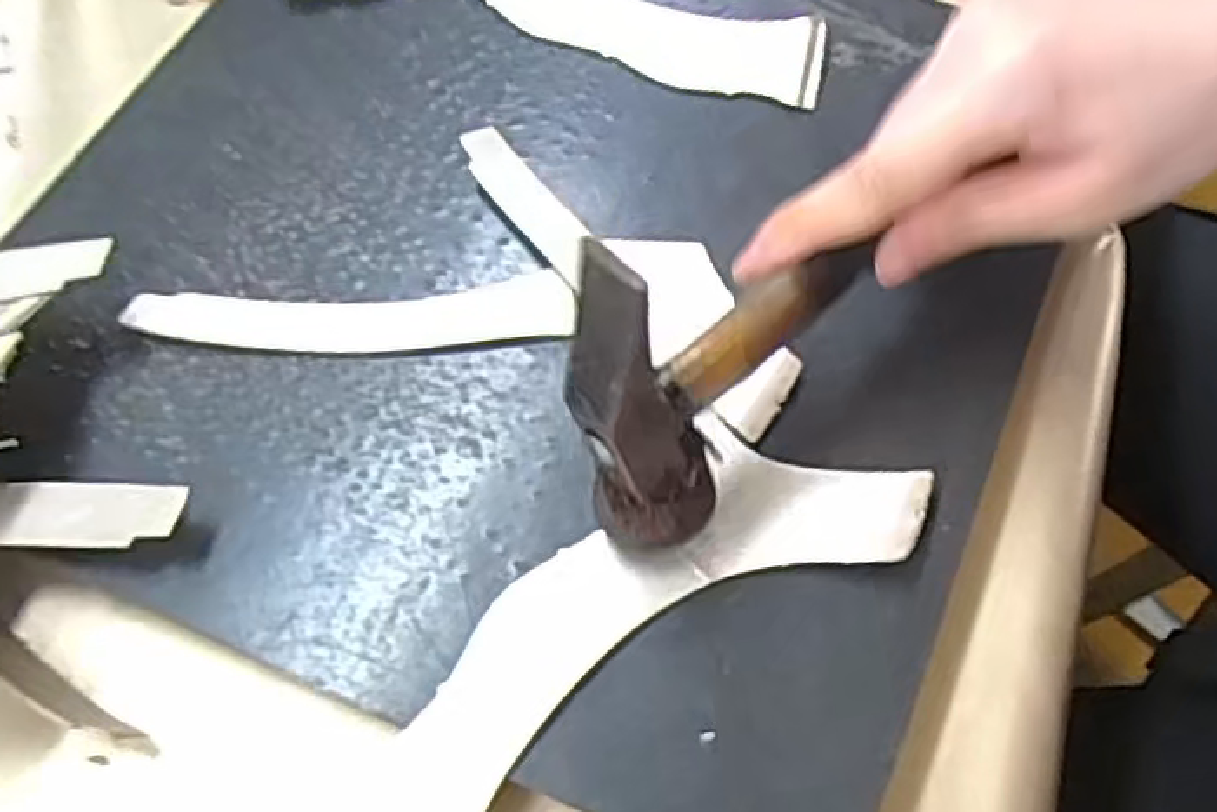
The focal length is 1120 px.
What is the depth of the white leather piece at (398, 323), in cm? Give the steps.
Edges: (133, 300), (732, 300)
Real size ≈ 18.3 cm
Size in pixels = 732 - 133 = 599 px
Distance from the camera = focal length * real size / size in pixels = 1120 * 18.3 / 599 = 34.2 cm
